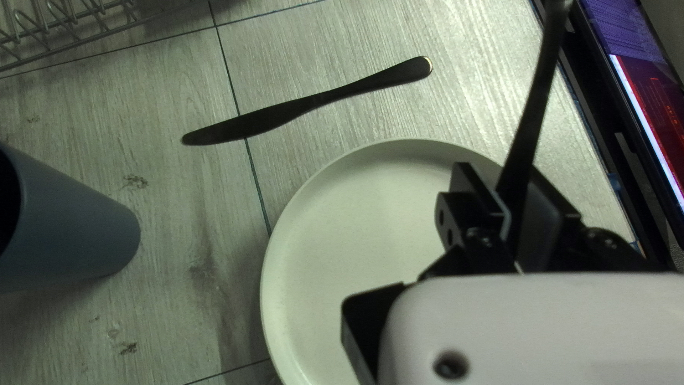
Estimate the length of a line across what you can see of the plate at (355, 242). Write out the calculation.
Actual size ≈ 21.9 cm
Edge pixels: (274, 365), (428, 139)
Size in pixels = √((428 - 274)² + (365 - 139)²) = 273 px
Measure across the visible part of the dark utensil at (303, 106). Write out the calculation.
Actual size ≈ 24.0 cm
Edge pixels: (188, 145), (431, 64)
Size in pixels = √((431 - 188)² + (145 - 64)²) = 256 px
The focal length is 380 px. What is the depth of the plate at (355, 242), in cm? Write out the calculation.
Depth = focal length · actual size / size in pixels = 380 · 21.9 / 273 = 30.5 cm
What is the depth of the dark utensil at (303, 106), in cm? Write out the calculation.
Depth = focal length · actual size / size in pixels = 380 · 24.0 / 256 = 35.6 cm
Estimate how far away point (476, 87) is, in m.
0.367
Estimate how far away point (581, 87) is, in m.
0.369
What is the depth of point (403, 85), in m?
0.366
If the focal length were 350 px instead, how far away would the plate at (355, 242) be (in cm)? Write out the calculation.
Depth = focal length · actual size / size in pixels = 350 · 21.9 / 273 = 28.1 cm
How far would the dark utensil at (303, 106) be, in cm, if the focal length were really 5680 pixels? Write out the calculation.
Depth = focal length · actual size / size in pixels = 5680 · 24.0 / 256 = 532.5 cm
